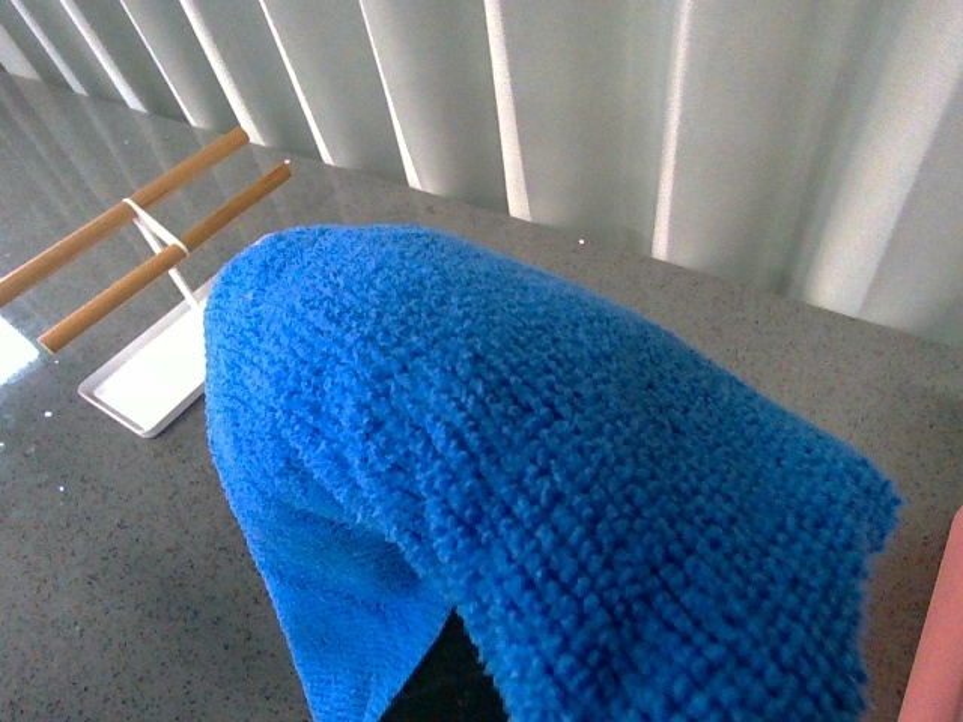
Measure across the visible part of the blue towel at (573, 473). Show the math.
True size ≈ 9.5 cm
Opposite edges: (220, 473), (877, 473)
Apparent size = 877 - 220 = 657 px
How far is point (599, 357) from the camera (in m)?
0.08
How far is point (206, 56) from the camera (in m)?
0.79
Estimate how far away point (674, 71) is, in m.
0.44
